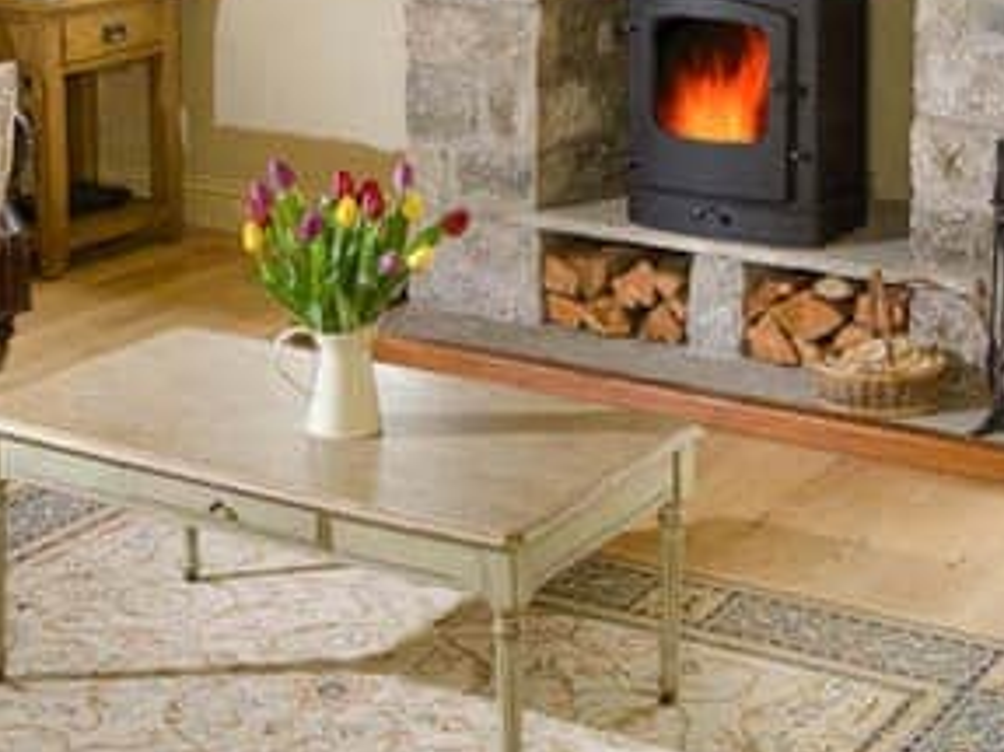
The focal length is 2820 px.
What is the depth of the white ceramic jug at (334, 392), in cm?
462.1
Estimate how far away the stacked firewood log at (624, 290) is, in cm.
684.0
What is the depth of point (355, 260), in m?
4.516
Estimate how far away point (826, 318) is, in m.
6.523
